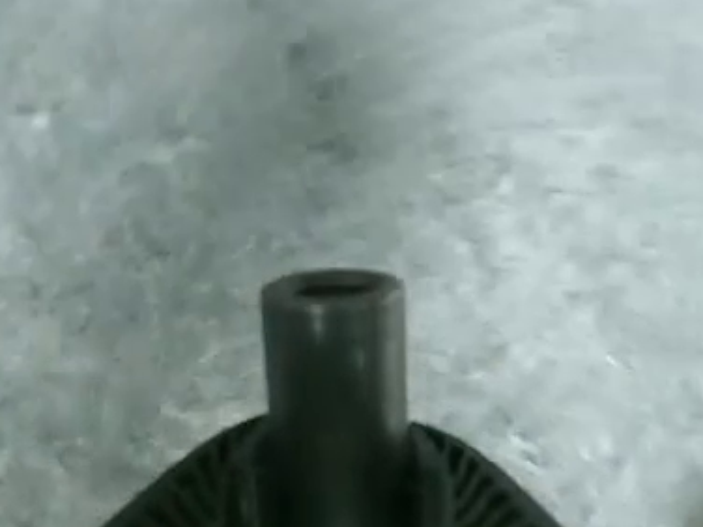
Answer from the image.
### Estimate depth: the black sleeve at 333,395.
Its depth is about 11.0 centimetres.

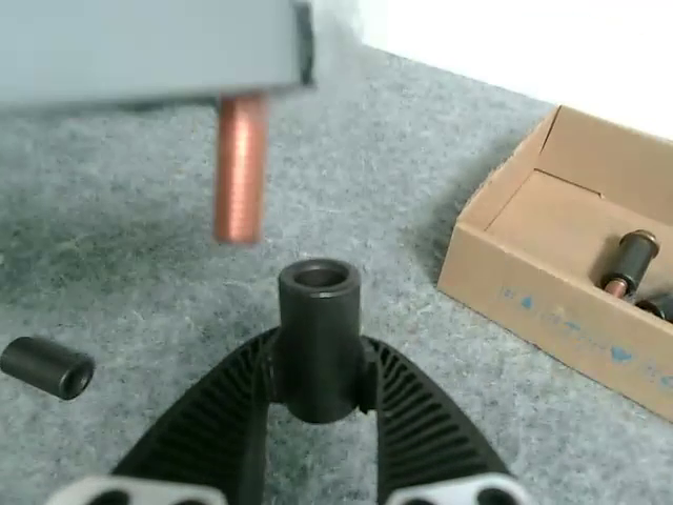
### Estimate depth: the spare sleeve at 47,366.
Its depth is about 19.9 centimetres.

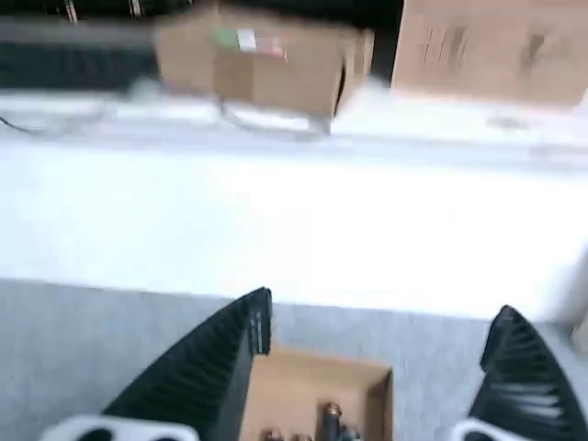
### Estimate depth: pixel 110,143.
Its depth is about 44.1 centimetres.

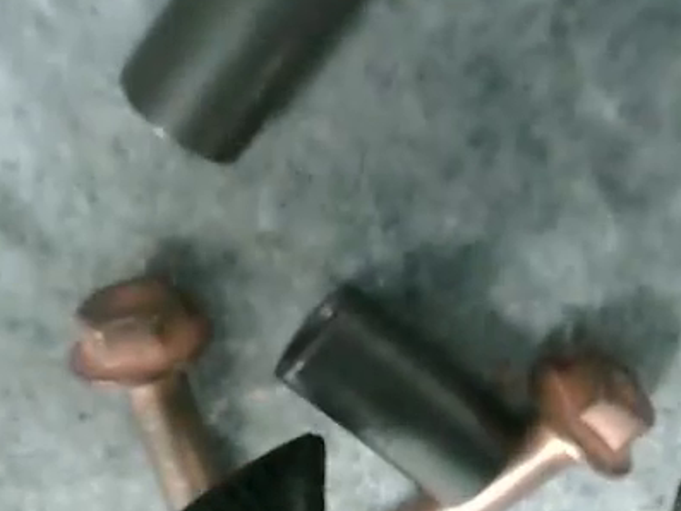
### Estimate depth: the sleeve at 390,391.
Its depth is about 11.1 centimetres.

